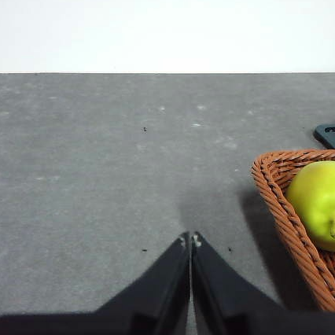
i need the depth for the basket at (287, 211)
Use meters. Reply in plain English.
0.245 m from the camera.

Please tell me the depth of the spot at (105, 288) as seen from the camera. Use meters. Reply in plain English.
0.269 m or so.

checking depth order, the spot at (31, 289) or the spot at (226, 214) nearer the camera? Reply in plain English.
The spot at (31, 289) is nearer.

The spot at (74, 47) and the spot at (0, 183): which one is nearer to the camera? Reply in plain English.
That's the spot at (0, 183).

